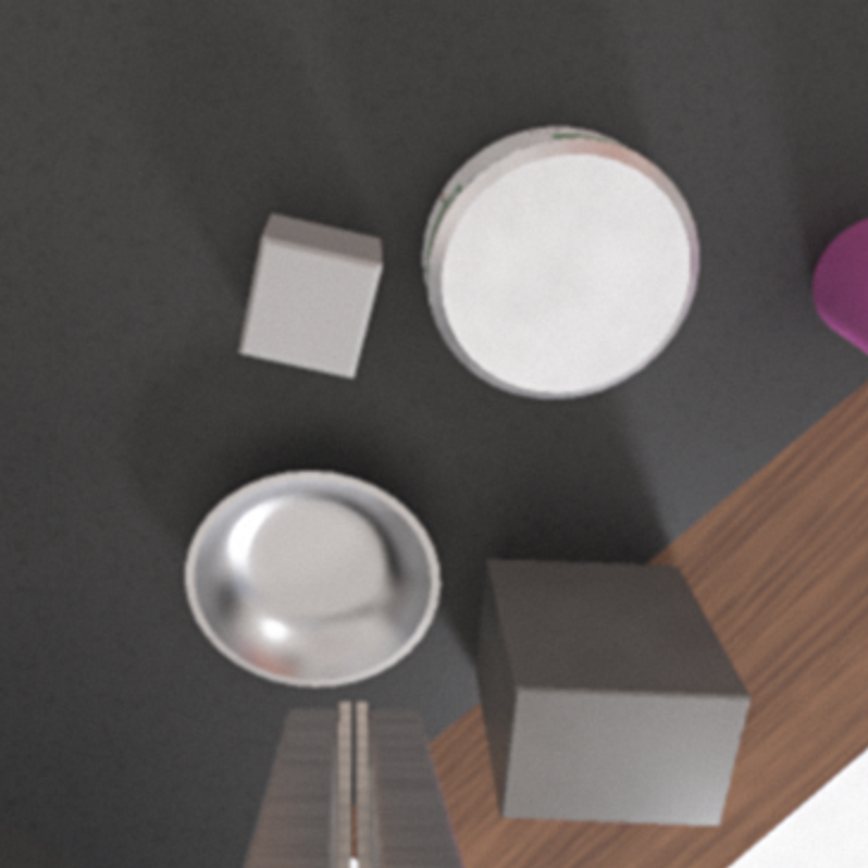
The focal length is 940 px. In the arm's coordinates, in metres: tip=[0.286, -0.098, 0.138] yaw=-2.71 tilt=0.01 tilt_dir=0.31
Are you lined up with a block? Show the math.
Block: pixel (311, 296)
Where the gripper would land: (358, 316)
Offset right in the image ≈ -0.015 m
Offset up in the image ≈ 0.006 m
Image right, in the arm's axes = (cos(yaw), sin(yaw)) = (cos(-2.71), sin(-2.71)) = (-0.908, -0.418)
Image up, in the arm's axes = (-sin(yaw), cos(yaw)) = (0.418, -0.908)
Move = offset right × image right + offset up × image up = -0.015 × (-0.908, -0.418) + 0.006 × (0.418, -0.908) = (0.016, 0.001) m
Target = tip + move = (0.286, -0.098) + (0.016, 0.001) = (0.302, -0.097) m
Distance to move = √(0.016² + 0.001²) = 0.016 m
Lined up (within 0.02 m)? 0.016 < 0.02, so yes
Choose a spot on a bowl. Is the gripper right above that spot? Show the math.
Bowl: pixel (313, 578)
Where the gripper would land: (358, 316)
Offset right in the image ≈ -0.017 m
Offset up in the image ≈ -0.121 m
Image right, in the arm's axes = (cos(yaw), sin(yaw)) = (cos(-2.71), sin(-2.71)) = (-0.908, -0.418)
Image up, in the arm's axes = (-sin(yaw), cos(yaw)) = (0.418, -0.908)
Move = offset right × image right + offset up × image up = -0.017 × (-0.908, -0.418) + (-0.121) × (0.418, -0.908) = (-0.035, 0.117) m
Target = tip + move = (0.286, -0.098) + (-0.035, 0.117) = (0.251, 0.019) m
Distance to move = √((-0.035)² + 0.117²) = 0.122 m
Lined up (within 0.02 m)? 0.122 ≥ 0.02, so no
